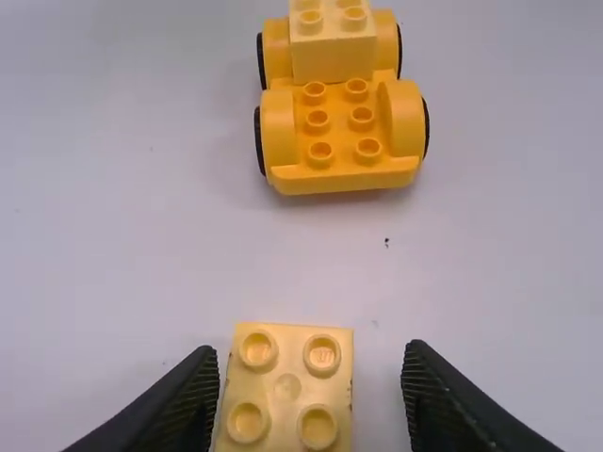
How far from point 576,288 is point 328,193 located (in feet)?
0.297

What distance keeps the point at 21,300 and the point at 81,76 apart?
0.403 feet

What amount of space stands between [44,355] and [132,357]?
2.9 centimetres

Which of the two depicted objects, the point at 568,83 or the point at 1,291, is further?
the point at 568,83

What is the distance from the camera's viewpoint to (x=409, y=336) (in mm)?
114

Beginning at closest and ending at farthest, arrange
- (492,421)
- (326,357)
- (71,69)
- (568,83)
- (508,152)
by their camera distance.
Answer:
(492,421), (326,357), (508,152), (568,83), (71,69)

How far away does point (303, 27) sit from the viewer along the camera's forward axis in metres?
0.132

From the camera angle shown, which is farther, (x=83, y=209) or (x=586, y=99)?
(x=586, y=99)

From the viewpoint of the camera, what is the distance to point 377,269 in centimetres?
12.6

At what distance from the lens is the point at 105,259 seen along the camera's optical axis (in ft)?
0.435

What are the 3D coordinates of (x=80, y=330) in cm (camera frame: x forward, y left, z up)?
(11.9, 7.5, -3.3)

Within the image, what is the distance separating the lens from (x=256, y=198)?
14.4 centimetres

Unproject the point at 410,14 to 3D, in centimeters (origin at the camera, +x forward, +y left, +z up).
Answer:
(20.6, -5.7, 12.2)

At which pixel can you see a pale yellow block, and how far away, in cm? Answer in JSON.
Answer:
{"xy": [332, 48], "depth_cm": 13.4}

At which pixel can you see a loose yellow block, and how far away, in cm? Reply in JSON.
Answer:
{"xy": [287, 386], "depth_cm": 8.9}

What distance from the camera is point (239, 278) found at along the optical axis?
127 mm

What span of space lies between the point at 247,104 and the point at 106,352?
0.118m

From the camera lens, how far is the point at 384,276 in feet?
0.410

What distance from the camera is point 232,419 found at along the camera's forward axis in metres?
0.085
